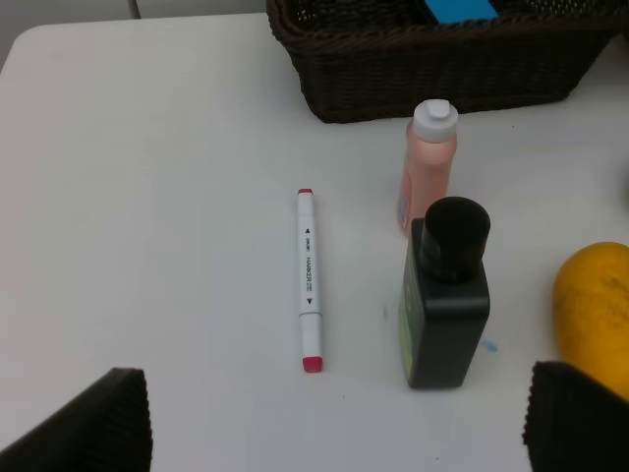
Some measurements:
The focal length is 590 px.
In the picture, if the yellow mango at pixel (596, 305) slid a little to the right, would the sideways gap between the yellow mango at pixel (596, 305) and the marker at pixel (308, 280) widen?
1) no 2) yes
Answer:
2
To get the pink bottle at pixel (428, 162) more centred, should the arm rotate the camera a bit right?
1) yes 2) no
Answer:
1
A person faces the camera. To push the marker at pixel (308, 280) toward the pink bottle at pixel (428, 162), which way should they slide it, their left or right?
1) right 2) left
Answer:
2
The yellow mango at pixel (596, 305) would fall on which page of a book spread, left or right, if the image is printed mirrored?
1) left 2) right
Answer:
1
